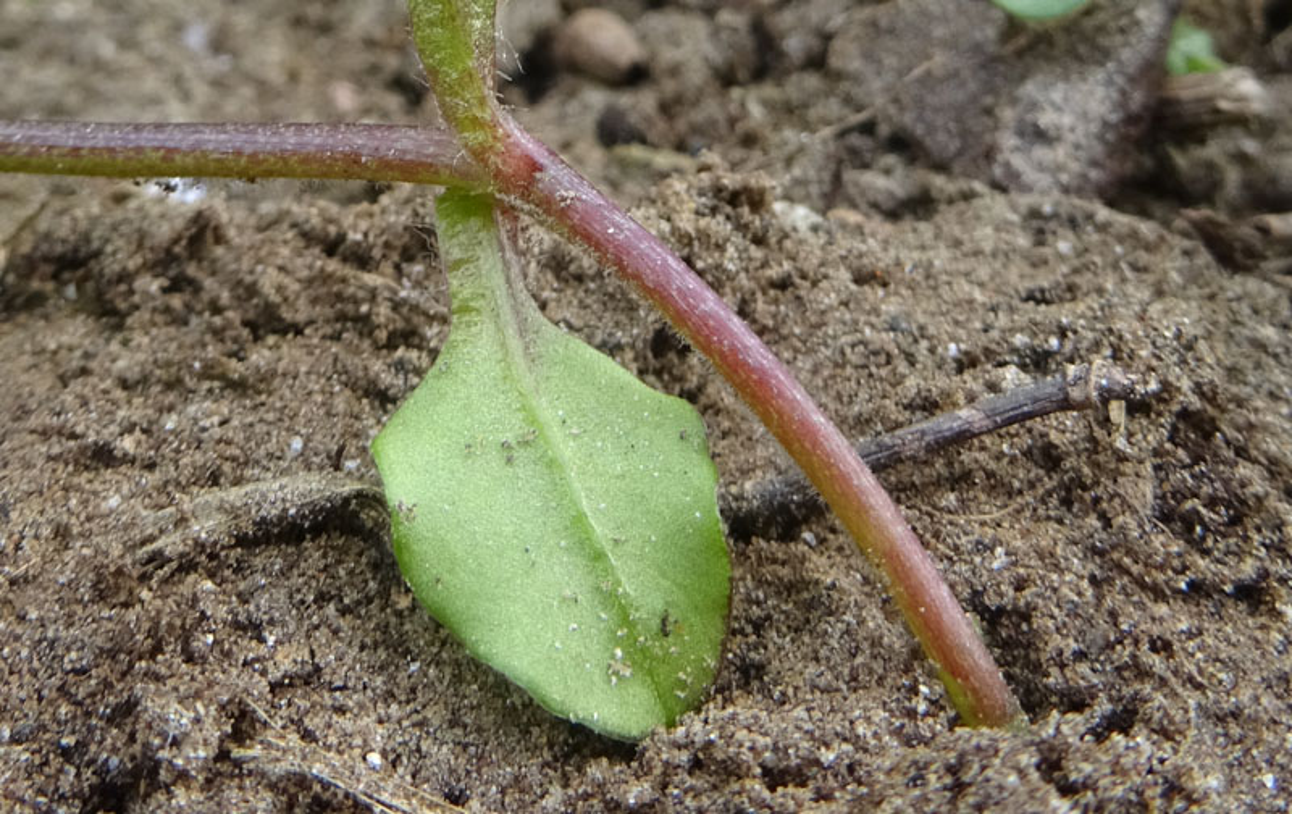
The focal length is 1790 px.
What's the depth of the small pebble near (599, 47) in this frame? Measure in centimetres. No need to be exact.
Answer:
10
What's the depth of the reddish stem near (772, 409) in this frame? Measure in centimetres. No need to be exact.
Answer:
7
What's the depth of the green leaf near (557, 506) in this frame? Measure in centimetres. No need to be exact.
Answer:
7
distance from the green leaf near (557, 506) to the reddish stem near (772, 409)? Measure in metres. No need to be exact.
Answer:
0.01
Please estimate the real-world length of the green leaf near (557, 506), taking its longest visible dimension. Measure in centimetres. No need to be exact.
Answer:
2
